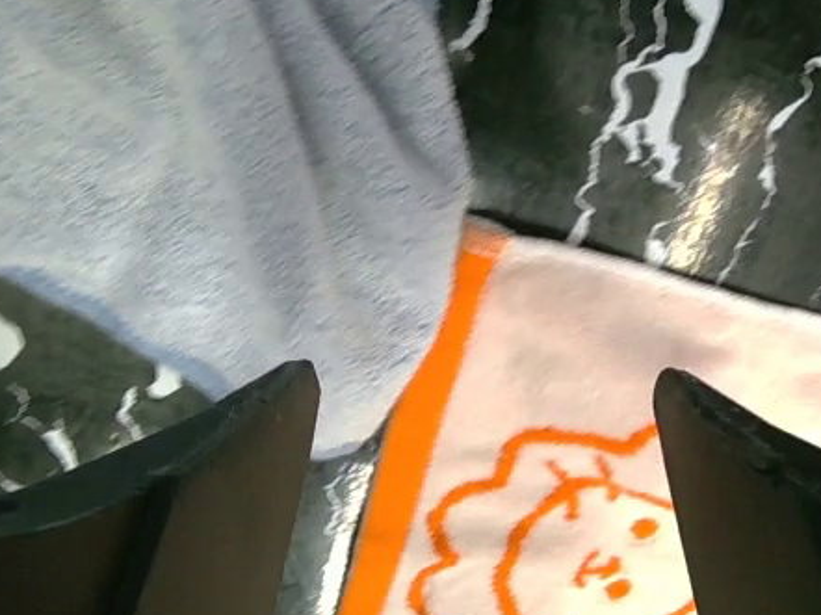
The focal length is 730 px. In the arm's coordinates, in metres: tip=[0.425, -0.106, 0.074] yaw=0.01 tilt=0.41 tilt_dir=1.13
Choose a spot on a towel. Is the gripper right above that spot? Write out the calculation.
Towel: at (519, 599)
Going straight down, the gripper lands at: (458, 290)
Offset right in the picture ~ 0.025 m
Offset up in the picture ~ -0.147 m
Picture right, in the arm's axes = (cos(yaw), sin(yaw)) = (cos(0.01), sin(0.01)) = (1.000, 0.010)
Picture up, in the arm's axes = (-sin(yaw), cos(yaw)) = (-0.010, 1.000)
Move = offset right * picture right + offset up * picture up = 0.025 * (1.000, 0.010) + (-0.147) * (-0.010, 1.000) = (0.026, -0.147) m
Target = tip + move = (0.425, -0.106) + (0.026, -0.147) = (0.451, -0.253) m
Distance to move = sqrt(0.026**2 + (-0.147)**2) = 0.149 m
Lined up (within 0.02 m)? 0.149 >= 0.02, so no
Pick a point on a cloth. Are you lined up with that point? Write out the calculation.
Cloth: at (181, 117)
Going straight down, the gripper lands at: (458, 290)
Offset right in the picture ~ -0.061 m
Offset up in the picture ~ 0.045 m
Picture right, in the arm's axes = (cos(yaw), sin(yaw)) = (cos(0.01), sin(0.01)) = (1.000, 0.010)
Picture up, in the arm's axes = (-sin(yaw), cos(yaw)) = (-0.010, 1.000)
Move = offset right * picture right + offset up * picture up = -0.061 * (1.000, 0.010) + 0.045 * (-0.010, 1.000) = (-0.061, 0.044) m
Target = tip + move = (0.425, -0.106) + (-0.061, 0.044) = (0.364, -0.062) m
Distance to move = sqrt((-0.061)**2 + 0.044**2) = 0.075 m
Lined up (within 0.02 m)? 0.075 >= 0.02, so no
